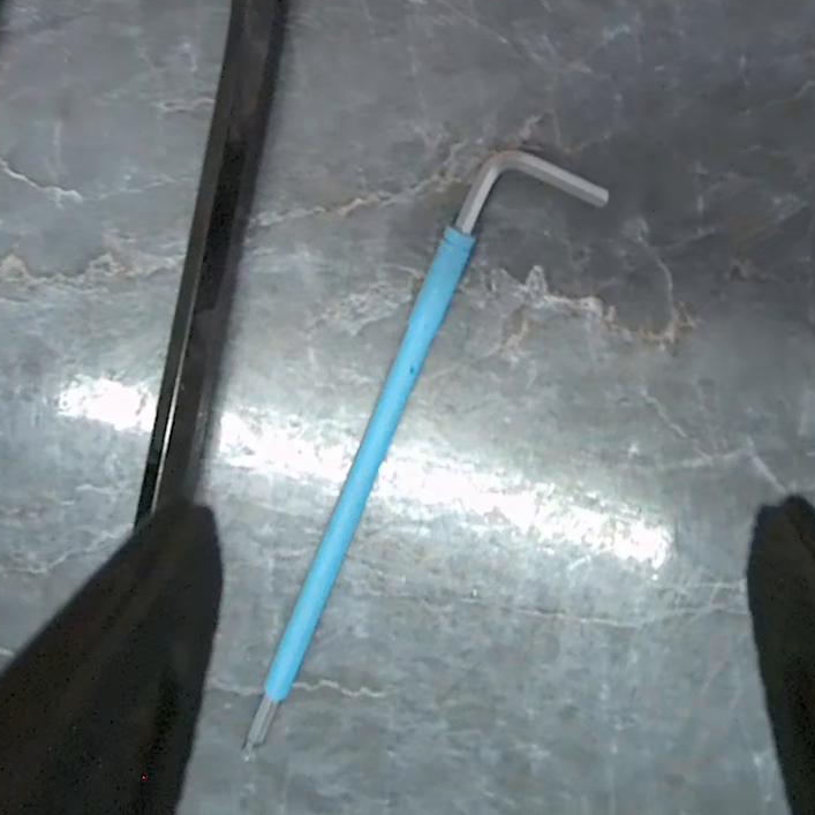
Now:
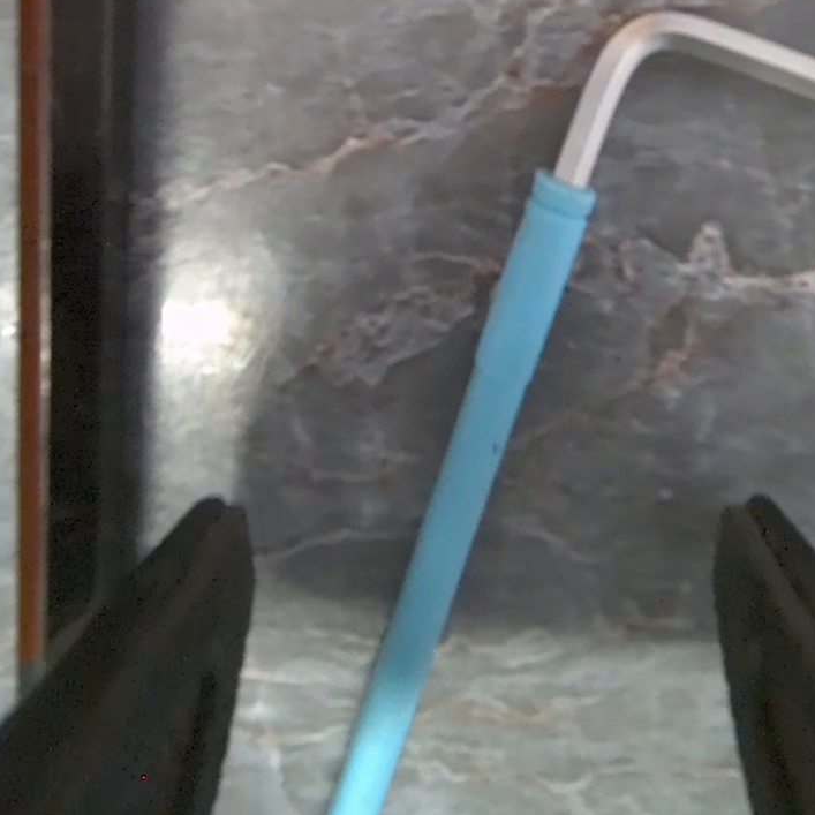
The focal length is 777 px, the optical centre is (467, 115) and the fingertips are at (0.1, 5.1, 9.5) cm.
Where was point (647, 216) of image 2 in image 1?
[504, 256]
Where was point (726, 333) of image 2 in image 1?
[544, 328]
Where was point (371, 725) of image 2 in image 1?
[328, 545]
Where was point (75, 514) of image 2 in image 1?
[189, 391]
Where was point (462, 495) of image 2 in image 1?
[393, 403]
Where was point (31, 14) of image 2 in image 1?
[217, 119]
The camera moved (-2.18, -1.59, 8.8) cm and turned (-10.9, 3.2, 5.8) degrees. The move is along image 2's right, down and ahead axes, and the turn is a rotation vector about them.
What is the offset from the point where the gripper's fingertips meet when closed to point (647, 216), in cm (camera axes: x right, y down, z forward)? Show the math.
Same point in image 1: (504, 256)
Lens distortion: small
Without the rotation = (504, 256) rotated by (10.9, -3.2, -5.8) degrees = (467, 105)
Shift in x = 467 - 647 = -180 px
Pixels from centre = 467 - 467 = 0 px
Depth = (focal length · move right - pixels from centre · move ahead) / shift = (777 · (-2.18) - 0 · 8.8) / (-180) = (-1693.86 - 0) / (-180) = -1693.86 / (-180) = 9.4 cm
Right of the camera = (x - centre x) · depth / focal length = (647 - 467) · 9.4 / 777 = 2.2 cm
Down from the camera = (y - centre y) · depth / focal length = (216 - 115) · 9.4 / 777 = 1.2 cm
Offset = (right, down, depth) - fingertips = (2.2, 1.2, 9.4) - (0.1, 5.1, 9.5) = (2.1, -3.9, -0.1) cm
Between the fingers? no
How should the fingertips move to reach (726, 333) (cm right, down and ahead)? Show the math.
Same point in image 1: (544, 328)
Lens distortion: small
Without the rotation = (544, 328) rotated by (10.9, -3.2, -5.8) degrees = (512, 169)
Shift in x = 512 - 726 = -214 px
Pixels from centre = 512 - 467 = 45 px
Depth = (focal length · move right - pixels from centre · move ahead) / shift = (777 · (-2.18) - 45 · 8.8) / (-214) = (-1693.86 - 396) / (-214) = -2089.86 / (-214) = 9.8 cm
Right of the camera = (x - centre x) · depth / focal length = (726 - 467) · 9.8 / 777 = 3.3 cm
Down from the camera = (y - centre y) · depth / focal length = (333 - 115) · 9.8 / 777 = 2.7 cm
Offset = (right, down, depth) - fingertips = (3.3, 2.7, 9.8) - (0.1, 5.1, 9.5) = (3.2, -2.4, 0.3) cm
Between the fingers? no
